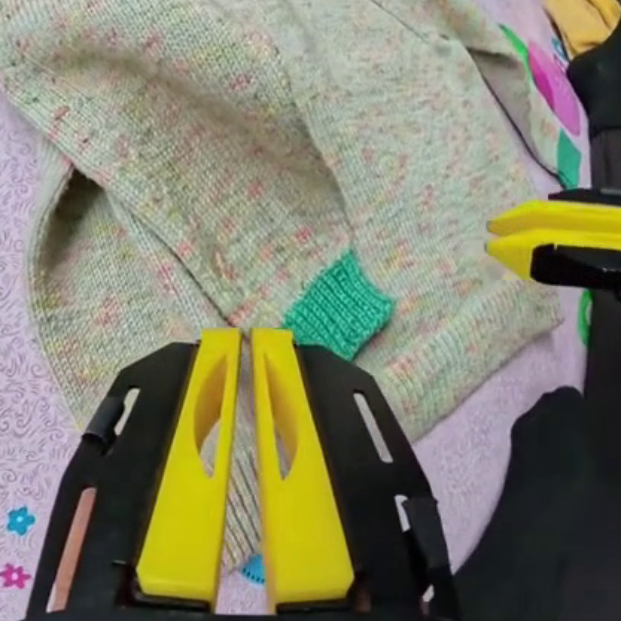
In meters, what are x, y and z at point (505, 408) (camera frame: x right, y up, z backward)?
(0.171, -0.081, -0.341)

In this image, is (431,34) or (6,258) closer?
(6,258)

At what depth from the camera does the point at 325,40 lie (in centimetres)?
28.5

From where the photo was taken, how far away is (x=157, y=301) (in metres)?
0.203

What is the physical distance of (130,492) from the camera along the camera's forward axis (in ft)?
0.225

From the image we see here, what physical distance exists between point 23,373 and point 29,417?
23mm

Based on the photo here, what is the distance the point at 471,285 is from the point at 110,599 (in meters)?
0.322

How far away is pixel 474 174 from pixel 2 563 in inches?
16.87

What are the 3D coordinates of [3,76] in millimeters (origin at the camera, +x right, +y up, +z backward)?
(-144, 119, -151)

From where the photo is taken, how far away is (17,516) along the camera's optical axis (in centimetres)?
15.8

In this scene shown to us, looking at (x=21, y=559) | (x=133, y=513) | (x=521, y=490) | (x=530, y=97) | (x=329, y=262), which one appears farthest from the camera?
(x=530, y=97)

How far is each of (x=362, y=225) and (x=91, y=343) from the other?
181 millimetres

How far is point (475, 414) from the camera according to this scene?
0.319 meters

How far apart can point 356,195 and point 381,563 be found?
0.242 metres

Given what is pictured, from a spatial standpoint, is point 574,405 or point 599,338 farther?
point 599,338

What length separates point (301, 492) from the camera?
76 millimetres

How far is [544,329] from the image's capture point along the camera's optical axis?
36.6 cm

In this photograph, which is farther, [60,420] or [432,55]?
[432,55]

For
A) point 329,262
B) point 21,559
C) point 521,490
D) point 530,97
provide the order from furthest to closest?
1. point 530,97
2. point 521,490
3. point 329,262
4. point 21,559

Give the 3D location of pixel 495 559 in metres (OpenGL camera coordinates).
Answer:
(0.158, -0.196, -0.292)

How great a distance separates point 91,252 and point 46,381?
0.069m

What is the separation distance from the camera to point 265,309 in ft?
0.750

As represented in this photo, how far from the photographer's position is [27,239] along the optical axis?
179 mm
